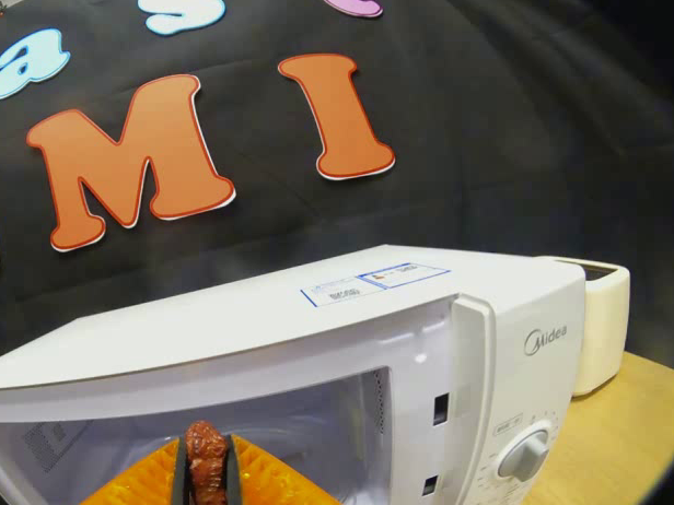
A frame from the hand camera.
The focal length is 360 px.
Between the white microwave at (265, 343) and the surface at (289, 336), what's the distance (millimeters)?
11

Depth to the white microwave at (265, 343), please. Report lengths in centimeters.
13.8

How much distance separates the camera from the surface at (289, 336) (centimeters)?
14.2

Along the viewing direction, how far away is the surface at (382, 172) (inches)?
24.9

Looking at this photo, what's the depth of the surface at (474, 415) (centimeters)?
15.0

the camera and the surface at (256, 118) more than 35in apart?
No

